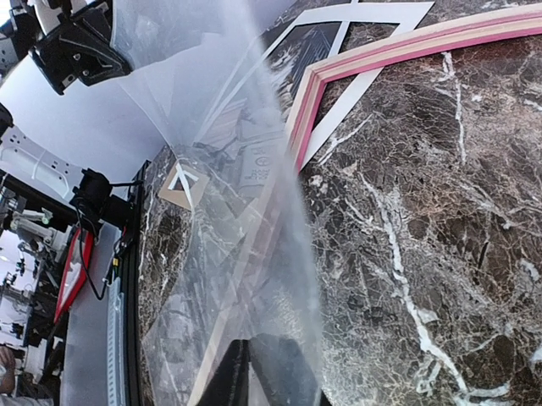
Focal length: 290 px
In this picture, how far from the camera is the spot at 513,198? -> That's 13.2 cm.
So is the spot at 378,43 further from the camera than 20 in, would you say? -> No
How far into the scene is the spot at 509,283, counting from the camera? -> I'd say 11.7 cm.
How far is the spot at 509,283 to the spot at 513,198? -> approx 5.3 cm
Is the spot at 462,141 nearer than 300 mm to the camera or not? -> Yes
